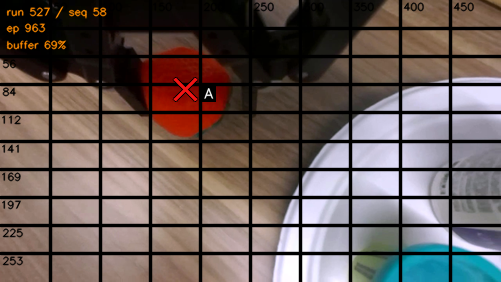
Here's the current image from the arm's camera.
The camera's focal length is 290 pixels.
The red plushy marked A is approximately 45 millimeters in width.
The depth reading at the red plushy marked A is 139 millimeters.
